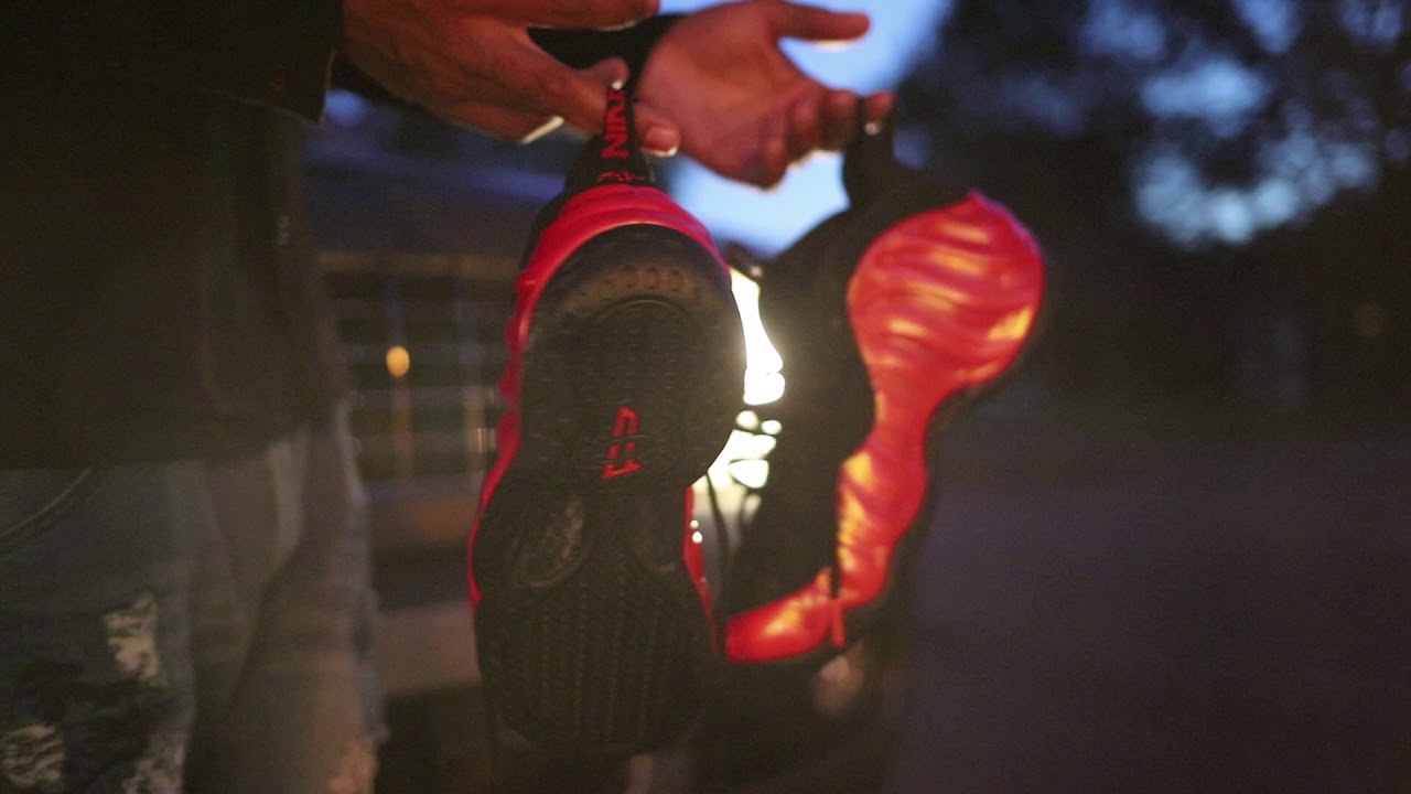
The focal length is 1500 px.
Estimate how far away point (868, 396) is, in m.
0.789
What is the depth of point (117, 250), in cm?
67.7
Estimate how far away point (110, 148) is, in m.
0.680
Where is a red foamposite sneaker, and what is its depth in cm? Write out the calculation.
Pixel: (604, 465)
Edges: (582, 753), (626, 98)
Apparent span = √((626 - 582)² + (753 - 98)²) = 656 px
True span ≈ 28.0 cm
Depth = focal length · true span / apparent span = 1500 · 28.0 / 656 = 64.0 cm
